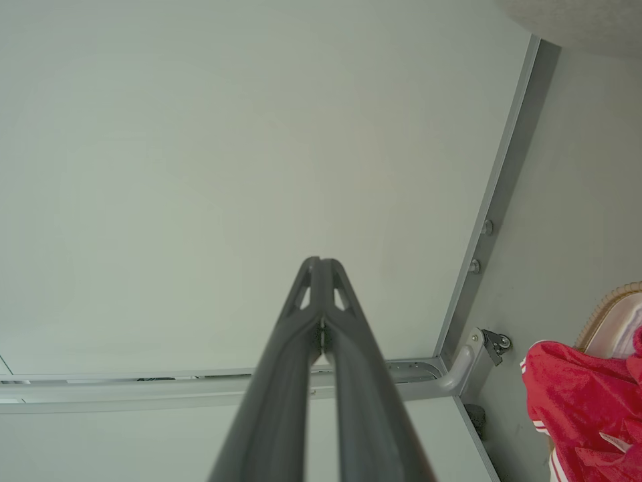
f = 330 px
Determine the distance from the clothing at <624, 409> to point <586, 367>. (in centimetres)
About 5.4 cm apart.
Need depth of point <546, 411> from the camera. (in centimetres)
Its depth is about 40.2 cm.
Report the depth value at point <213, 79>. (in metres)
Estimated at 0.538 m.
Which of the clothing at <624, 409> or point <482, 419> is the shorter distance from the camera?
The clothing at <624, 409> is the nearer one.
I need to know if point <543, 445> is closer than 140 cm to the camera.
yep
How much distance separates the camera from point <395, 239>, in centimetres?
Roughly 73.3 cm.
